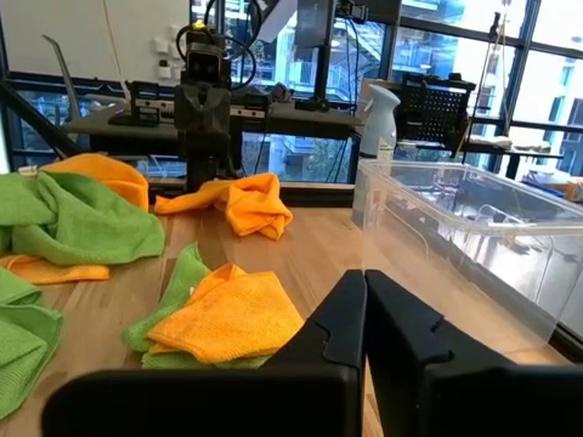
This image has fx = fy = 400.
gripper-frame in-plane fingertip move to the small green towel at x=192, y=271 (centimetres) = left by 16.5 / down by 15.3
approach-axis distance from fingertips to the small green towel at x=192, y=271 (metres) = 0.294
